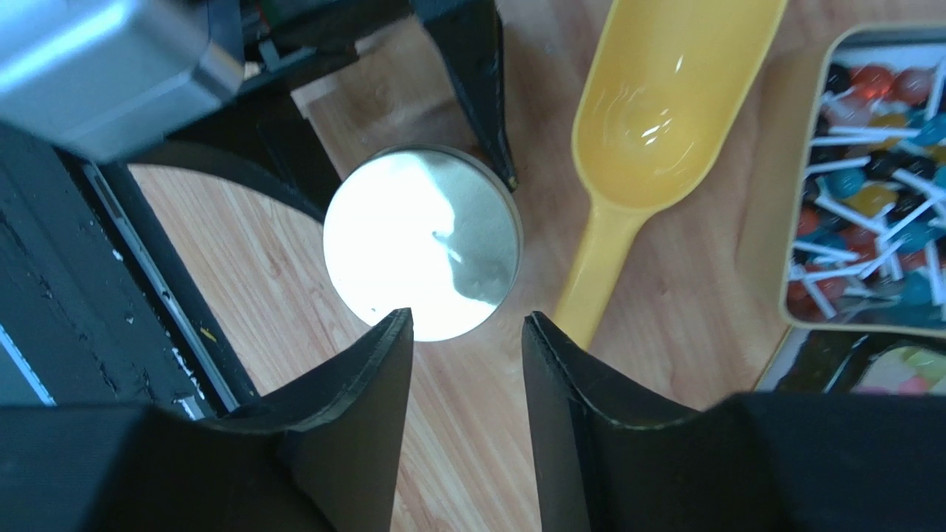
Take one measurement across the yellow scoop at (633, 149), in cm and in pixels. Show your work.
Actual size ≈ 5.7 cm
Opposite edges: (574, 122), (700, 181)
Size in the image = √((700 - 574)² + (181 - 122)²) = 139 px
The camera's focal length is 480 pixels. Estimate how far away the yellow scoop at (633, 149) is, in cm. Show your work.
Depth = focal length × actual size / size in the image = 480 × 5.7 / 139 = 19.7 cm
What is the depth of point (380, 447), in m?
0.094
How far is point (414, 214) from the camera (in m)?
0.189
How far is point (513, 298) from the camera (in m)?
0.266
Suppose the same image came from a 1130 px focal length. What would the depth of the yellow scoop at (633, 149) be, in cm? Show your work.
Depth = focal length × actual size / size in the image = 1130 × 5.7 / 139 = 46.3 cm
